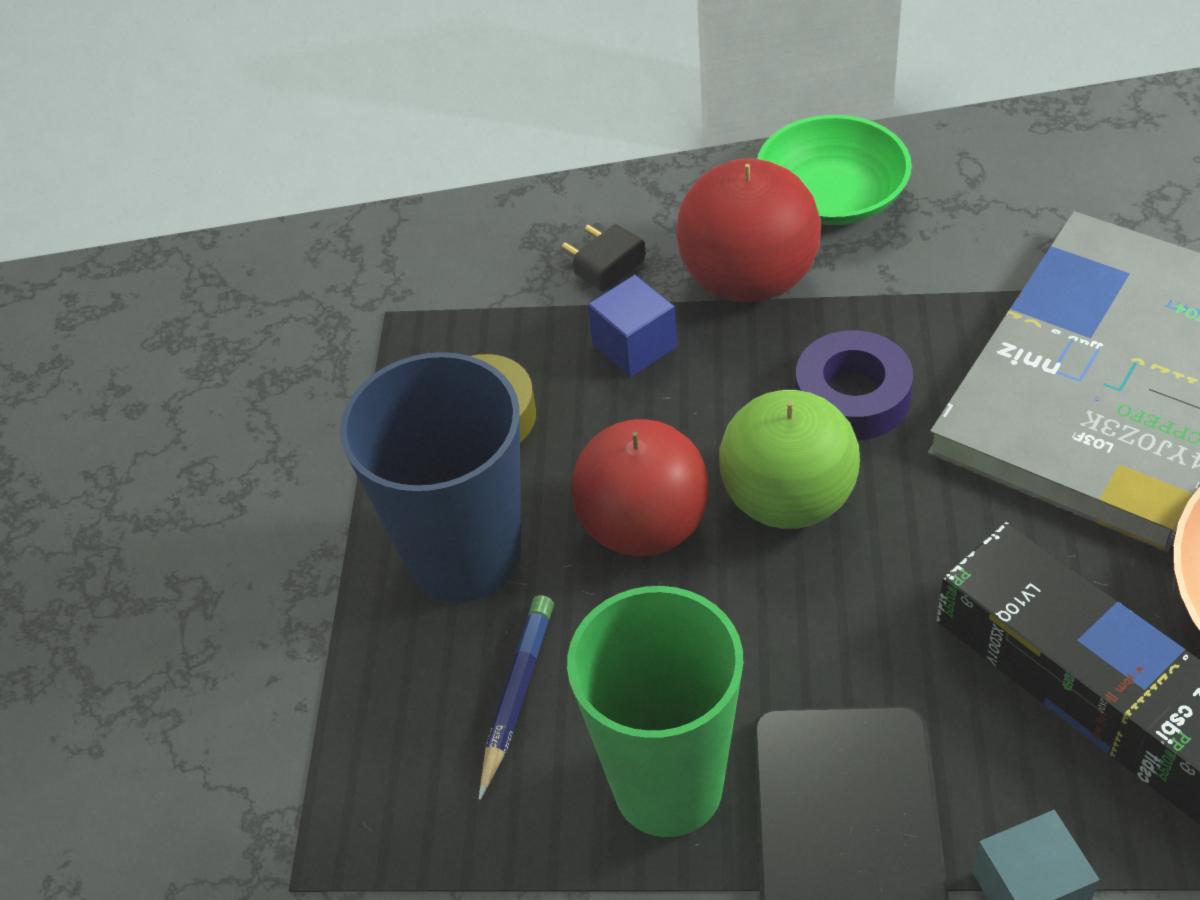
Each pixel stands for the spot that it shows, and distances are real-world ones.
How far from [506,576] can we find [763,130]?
167.6cm

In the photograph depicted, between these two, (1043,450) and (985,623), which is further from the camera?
(1043,450)

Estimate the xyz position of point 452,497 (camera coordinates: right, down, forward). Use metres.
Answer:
(-0.064, 0.021, 0.686)

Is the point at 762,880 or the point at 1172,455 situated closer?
the point at 762,880

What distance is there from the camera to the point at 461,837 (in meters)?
0.688

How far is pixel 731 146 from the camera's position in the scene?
965 millimetres

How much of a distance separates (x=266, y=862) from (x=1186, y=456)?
1.549ft

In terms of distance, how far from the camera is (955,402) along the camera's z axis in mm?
797

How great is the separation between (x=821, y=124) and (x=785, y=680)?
14.64 inches

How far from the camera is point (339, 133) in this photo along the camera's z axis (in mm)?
2452

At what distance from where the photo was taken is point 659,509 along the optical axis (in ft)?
2.403

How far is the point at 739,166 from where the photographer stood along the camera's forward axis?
0.843 metres

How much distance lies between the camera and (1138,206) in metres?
0.903

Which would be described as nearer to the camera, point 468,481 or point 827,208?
point 468,481

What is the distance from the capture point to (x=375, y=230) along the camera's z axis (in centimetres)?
94.3

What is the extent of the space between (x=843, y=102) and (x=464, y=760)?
5.830 feet

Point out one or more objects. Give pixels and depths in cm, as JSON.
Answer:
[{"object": "bowl", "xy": [842, 164], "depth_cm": 94.0}, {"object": "charger", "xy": [607, 256], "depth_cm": 88.8}]

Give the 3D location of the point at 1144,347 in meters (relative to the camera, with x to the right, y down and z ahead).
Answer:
(0.280, -0.053, 0.810)
